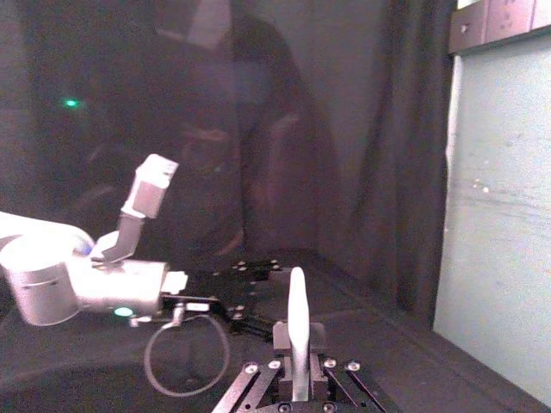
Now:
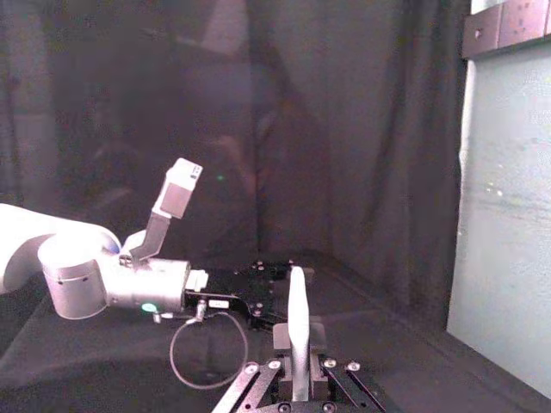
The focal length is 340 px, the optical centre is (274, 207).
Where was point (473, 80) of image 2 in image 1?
[460, 76]
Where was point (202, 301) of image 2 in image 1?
[180, 304]
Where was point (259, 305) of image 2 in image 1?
[240, 307]
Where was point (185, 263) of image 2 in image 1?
[162, 265]
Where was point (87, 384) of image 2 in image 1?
[58, 394]
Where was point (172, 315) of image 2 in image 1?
[150, 318]
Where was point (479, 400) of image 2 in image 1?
[467, 401]
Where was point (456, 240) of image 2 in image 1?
[443, 237]
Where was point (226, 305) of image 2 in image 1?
[206, 308]
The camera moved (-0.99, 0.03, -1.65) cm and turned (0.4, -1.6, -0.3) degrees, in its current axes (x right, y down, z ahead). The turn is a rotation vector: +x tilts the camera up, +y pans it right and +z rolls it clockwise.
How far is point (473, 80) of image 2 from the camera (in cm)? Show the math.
Match in image 1: (460, 76)
Lens distortion: small
Corrected for the turn = (460, 76) rotated by (-0.4, 1.6, 0.3) degrees = (473, 78)
Shift in y = 78 − 80 = -2 px, too small to triangulate
Depth ≈ 78.2 cm
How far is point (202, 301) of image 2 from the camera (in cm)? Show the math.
Match in image 1: (180, 304)
Lens distortion: small
Corrected for the turn = (180, 304) rotated by (-0.4, 1.6, 0.3) degrees = (189, 305)
Shift in x = 189 − 202 = -13 px
Pixels from centre = 189 − 274 = -85 px
Depth = (focal length × move right − pixels from centre × move ahead) ÷ shift = (340 × (-0.99) − (-85) × (-1.65)) ÷ (-13) = (-336.6 − 140.25) ÷ (-13) = -476.85 ÷ (-13) = 36.7 cm
